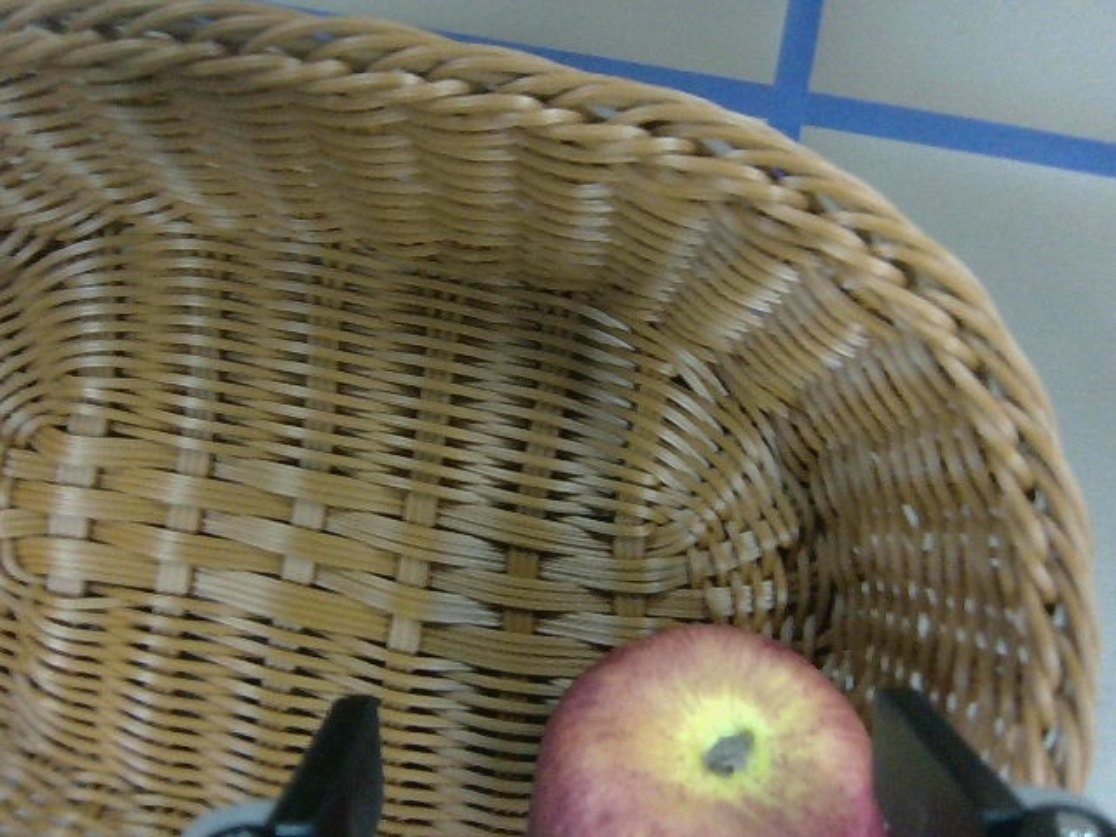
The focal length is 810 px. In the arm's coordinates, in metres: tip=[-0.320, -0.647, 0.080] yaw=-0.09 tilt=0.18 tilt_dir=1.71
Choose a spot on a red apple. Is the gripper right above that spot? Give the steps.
Red apple: pixel (703, 731)
Going straight down, the gripper lands at: (618, 676)
Gap right in the picture ≈ 0.018 m
Gap up in the picture ≈ -0.010 m
Picture right, in the arm's axes = (cos(yaw), sin(yaw)) = (cos(-0.09), sin(-0.09)) = (0.996, -0.090)
Picture up, in the arm's axes = (-sin(yaw), cos(yaw)) = (0.090, 0.996)
Move = gap right · picture right + gap up · picture up = 0.018 · (0.996, -0.090) + (-0.010) · (0.090, 0.996) = (0.017, -0.012) m
Target = tip + move = (-0.320, -0.647) + (0.017, -0.012) = (-0.303, -0.659) m
Length of the move = √(0.017² + (-0.012)²) = 0.021 m
Lined up (within 0.02 m)? 0.021 ≥ 0.02, so no
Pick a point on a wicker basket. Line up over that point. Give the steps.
Wicker basket: pixel (440, 367)
Going straight down, the gripper lands at: (618, 676)
Gap right in the picture ≈ -0.047 m
Gap up in the picture ≈ 0.077 m
Picture right, in the arm's axes = (cos(yaw), sin(yaw)) = (cos(-0.09), sin(-0.09)) = (0.996, -0.090)
Picture up, in the arm's axes = (-sin(yaw), cos(yaw)) = (0.090, 0.996)
Move = gap right · picture right + gap up · picture up = -0.047 · (0.996, -0.090) + 0.077 · (0.090, 0.996) = (-0.040, 0.081) m
Target = tip + move = (-0.320, -0.647) + (-0.040, 0.081) = (-0.360, -0.566) m
Length of the move = √((-0.040)² + 0.081²) = 0.090 m
Lined up before the move (within 0.02 m)? 0.090 ≥ 0.02, so no
